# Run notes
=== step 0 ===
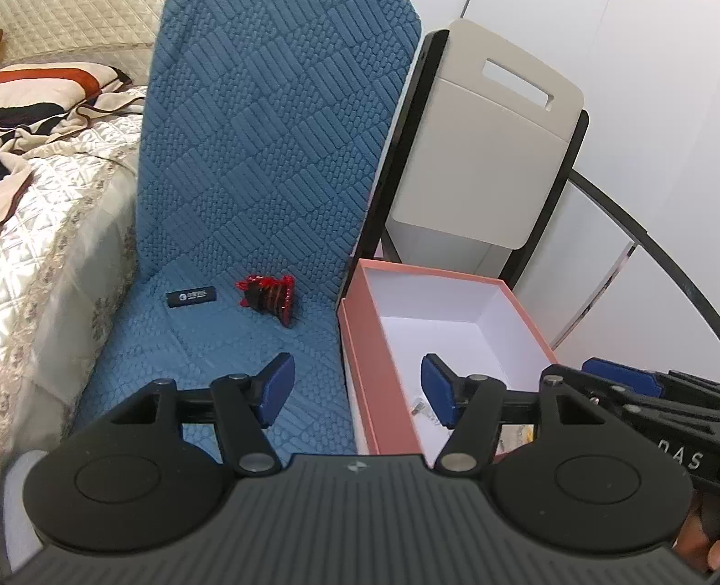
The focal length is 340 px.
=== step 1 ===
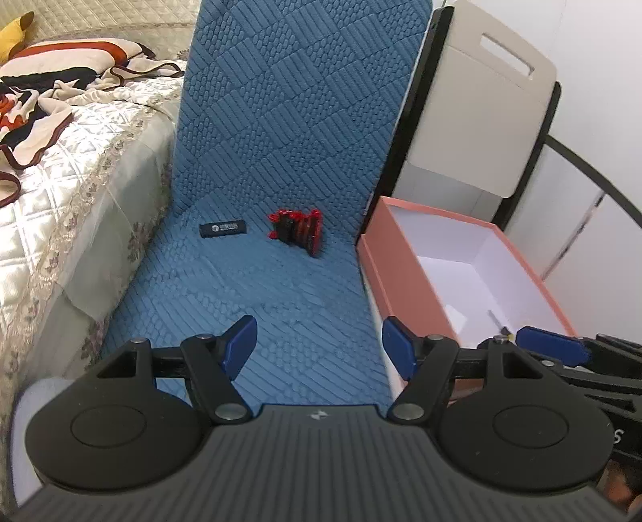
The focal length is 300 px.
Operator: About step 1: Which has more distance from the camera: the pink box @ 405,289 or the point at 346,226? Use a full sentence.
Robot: Of the point at 346,226 and the pink box @ 405,289, the one sitting further away is the point at 346,226.
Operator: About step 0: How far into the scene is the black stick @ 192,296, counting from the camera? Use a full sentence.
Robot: From the lens, the black stick @ 192,296 is about 19.7 inches away.
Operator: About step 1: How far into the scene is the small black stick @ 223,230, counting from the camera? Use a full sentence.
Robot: In camera coordinates, the small black stick @ 223,230 has a depth of 19.5 inches.
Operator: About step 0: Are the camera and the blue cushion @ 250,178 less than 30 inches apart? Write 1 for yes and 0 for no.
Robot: 1
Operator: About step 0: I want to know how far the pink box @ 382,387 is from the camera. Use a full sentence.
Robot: The depth of the pink box @ 382,387 is 15.4 inches.
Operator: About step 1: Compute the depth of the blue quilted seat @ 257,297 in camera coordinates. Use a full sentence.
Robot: The photo places the blue quilted seat @ 257,297 at a depth of 16.4 inches.
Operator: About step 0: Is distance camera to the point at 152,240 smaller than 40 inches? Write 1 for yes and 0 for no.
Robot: 1
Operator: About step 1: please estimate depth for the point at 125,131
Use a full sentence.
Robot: The z-distance from the camera to the point at 125,131 is 14.6 inches.
